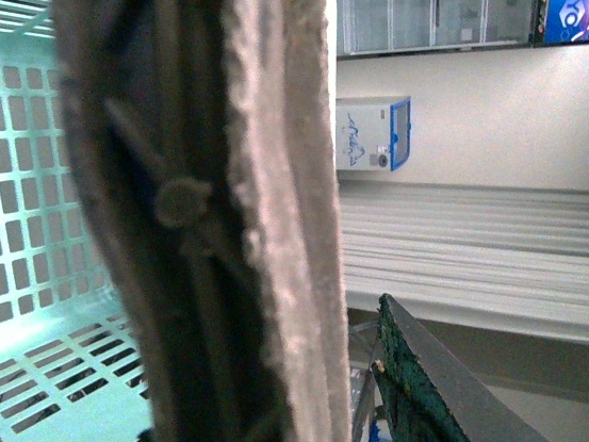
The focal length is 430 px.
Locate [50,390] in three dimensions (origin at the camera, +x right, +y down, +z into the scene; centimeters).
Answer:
(-15.3, 10.6, 26.4)

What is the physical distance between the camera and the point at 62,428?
0.790 feet

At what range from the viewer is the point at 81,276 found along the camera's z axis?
0.332 metres

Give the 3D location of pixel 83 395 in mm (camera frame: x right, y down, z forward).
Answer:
(-133, 110, 267)

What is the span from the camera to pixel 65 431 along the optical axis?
0.239 meters

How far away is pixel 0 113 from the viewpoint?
268 millimetres

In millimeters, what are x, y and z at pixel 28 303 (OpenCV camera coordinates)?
(-193, 59, 306)

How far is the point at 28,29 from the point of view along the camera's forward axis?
0.858 ft

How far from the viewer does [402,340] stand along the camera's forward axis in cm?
8.2

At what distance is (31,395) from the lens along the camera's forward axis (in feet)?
0.858

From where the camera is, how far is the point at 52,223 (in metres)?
0.306

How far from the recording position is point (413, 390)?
0.079 meters

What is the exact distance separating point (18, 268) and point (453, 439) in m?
0.317

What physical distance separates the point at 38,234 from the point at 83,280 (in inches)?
2.07

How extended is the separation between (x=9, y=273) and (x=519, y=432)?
32.5 cm
